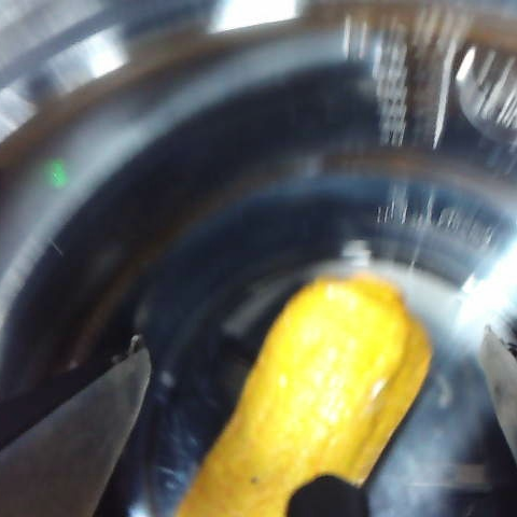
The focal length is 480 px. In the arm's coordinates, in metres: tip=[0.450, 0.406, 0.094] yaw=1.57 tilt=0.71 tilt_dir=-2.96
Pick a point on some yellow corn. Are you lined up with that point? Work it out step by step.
Yellow corn: at (332, 387)
Going straight down, the gripper lands at: (319, 350)
Error right in the image ≈ 0.006 m
Error up in the image ≈ -0.011 m
Image right, in the arm's axes = (cos(yaw), sin(yaw)) = (cos(1.57), sin(1.57)) = (0.001, 1.000)
Image up, in the arm's axes = (-sin(yaw), cos(yaw)) = (-1.000, 0.001)
Move = error right * image right + error up * image up = 0.006 * (0.001, 1.000) + (-0.011) * (-1.000, 0.001) = (0.011, 0.006) m
New position = tip + move = (0.450, 0.406) + (0.011, 0.006) = (0.461, 0.412) m
Length of the move = sqrt(0.011^2 + 0.006^2) = 0.013 m
Lined up (within 0.02 m)? 0.013 < 0.02, so yes
